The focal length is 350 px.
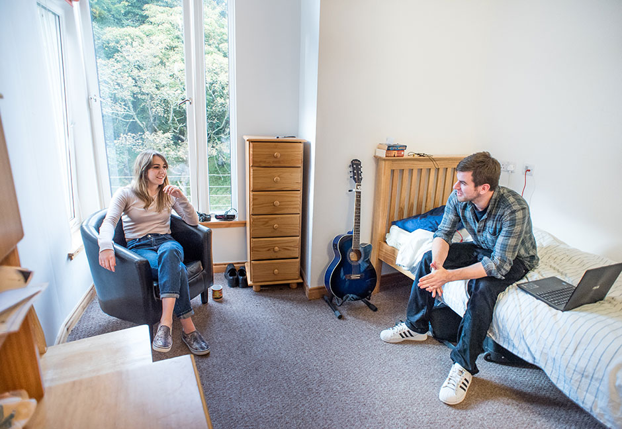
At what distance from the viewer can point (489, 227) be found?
75.9 inches

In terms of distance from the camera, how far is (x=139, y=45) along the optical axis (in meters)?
2.64

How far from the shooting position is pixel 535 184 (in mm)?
2580

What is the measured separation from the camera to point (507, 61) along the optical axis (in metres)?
2.70

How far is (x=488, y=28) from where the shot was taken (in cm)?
271

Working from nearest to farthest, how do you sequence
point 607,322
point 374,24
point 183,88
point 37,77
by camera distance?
point 607,322 → point 37,77 → point 374,24 → point 183,88

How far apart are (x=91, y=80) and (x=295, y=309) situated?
2.26 metres

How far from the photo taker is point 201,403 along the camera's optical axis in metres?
0.74

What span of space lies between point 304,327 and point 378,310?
59cm

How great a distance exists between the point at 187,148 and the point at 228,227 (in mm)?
736

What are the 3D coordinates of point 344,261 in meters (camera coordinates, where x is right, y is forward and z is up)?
(0.24, 2.52, -0.34)

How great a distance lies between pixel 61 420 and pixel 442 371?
1.82 metres

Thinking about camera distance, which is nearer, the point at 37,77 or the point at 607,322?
the point at 607,322

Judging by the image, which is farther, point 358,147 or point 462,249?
point 358,147

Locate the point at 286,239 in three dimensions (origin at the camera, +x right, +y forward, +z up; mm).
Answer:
(-188, 2686, -188)

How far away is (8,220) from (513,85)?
3.09m

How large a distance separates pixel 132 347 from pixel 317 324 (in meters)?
1.44

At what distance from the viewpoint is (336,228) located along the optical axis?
2.66m

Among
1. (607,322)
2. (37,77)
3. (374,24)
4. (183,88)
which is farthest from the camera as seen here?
(183,88)

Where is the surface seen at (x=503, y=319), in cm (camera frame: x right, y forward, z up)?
(94, 173, -51)

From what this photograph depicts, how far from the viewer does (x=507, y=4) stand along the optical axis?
265 centimetres

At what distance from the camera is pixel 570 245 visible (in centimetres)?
239

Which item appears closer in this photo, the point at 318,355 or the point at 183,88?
the point at 318,355
